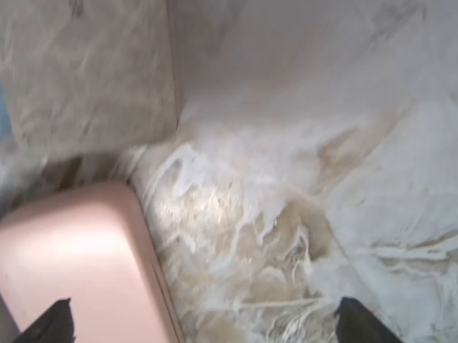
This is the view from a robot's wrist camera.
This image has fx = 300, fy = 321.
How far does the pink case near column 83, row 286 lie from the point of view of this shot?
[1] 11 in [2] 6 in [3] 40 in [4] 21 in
2
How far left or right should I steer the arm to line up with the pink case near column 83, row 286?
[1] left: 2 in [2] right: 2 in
1
